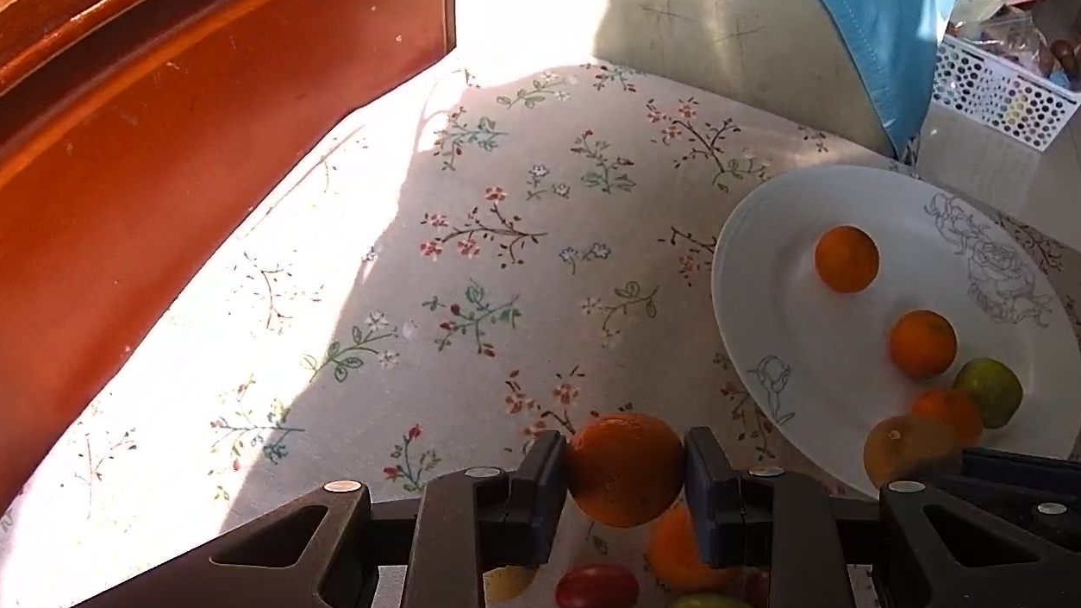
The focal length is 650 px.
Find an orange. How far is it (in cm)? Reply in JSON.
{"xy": [627, 462], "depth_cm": 14.0}
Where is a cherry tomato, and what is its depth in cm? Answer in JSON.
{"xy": [602, 591], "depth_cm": 19.2}
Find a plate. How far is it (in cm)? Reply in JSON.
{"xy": [809, 349], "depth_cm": 27.6}
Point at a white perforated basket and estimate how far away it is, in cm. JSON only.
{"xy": [990, 89], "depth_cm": 107.6}
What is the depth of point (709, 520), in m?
0.105
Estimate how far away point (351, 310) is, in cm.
27.0
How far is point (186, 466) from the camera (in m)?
0.207
